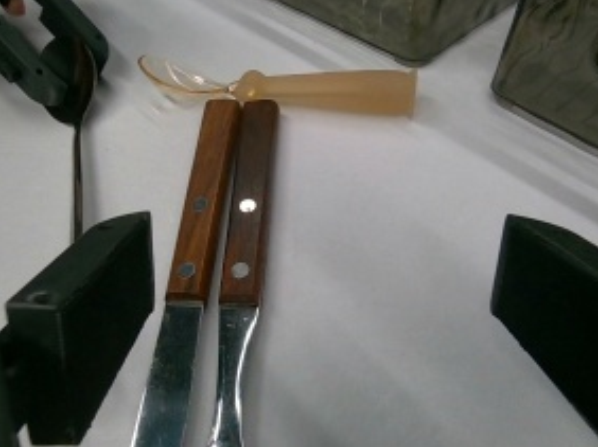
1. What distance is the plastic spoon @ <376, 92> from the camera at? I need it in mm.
195 mm
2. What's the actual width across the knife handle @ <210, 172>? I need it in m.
0.014 m
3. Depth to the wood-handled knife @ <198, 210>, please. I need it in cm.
16.5 cm
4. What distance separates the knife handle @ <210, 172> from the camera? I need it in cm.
17.7 cm
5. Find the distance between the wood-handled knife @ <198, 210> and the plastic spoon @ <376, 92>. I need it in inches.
3.6 in
